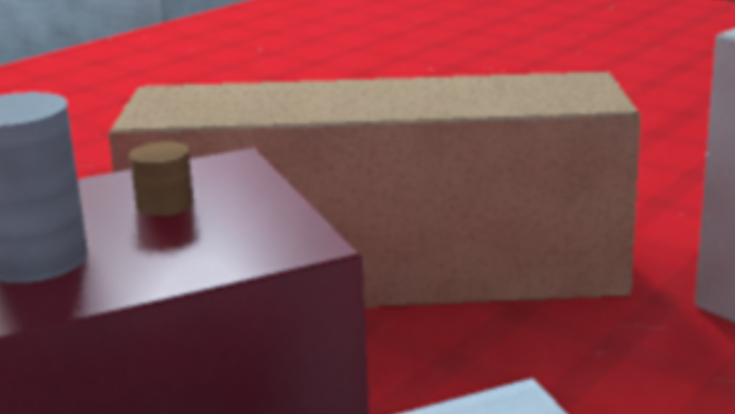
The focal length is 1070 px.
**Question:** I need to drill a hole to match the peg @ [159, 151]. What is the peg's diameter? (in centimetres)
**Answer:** 0.9 centimetres

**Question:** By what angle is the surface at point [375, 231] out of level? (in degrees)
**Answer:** 90°

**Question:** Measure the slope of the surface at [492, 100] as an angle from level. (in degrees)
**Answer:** 0°

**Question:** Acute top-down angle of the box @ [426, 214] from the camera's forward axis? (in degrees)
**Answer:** 89°

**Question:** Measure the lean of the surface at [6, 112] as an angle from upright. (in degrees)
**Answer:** 89°

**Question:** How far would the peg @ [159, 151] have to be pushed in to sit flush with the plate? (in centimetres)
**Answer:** 0.9 centimetres

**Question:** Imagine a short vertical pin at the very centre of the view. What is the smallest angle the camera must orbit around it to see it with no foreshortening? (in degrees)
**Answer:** 24°

